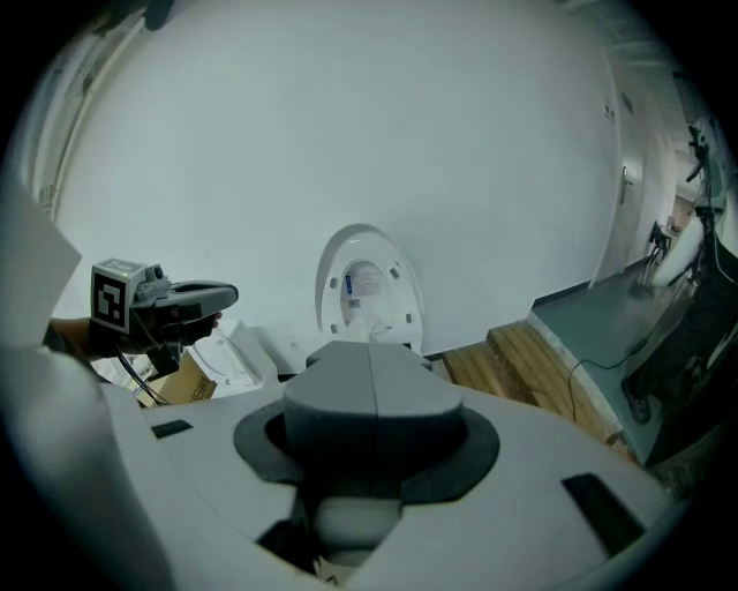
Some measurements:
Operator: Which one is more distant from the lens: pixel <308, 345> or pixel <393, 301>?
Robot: Pixel <308, 345>
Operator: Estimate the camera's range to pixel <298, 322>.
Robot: 910 mm
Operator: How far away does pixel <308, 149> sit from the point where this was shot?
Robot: 499 mm
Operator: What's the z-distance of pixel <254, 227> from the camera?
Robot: 629 mm
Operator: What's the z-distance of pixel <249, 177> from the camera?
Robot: 521 mm
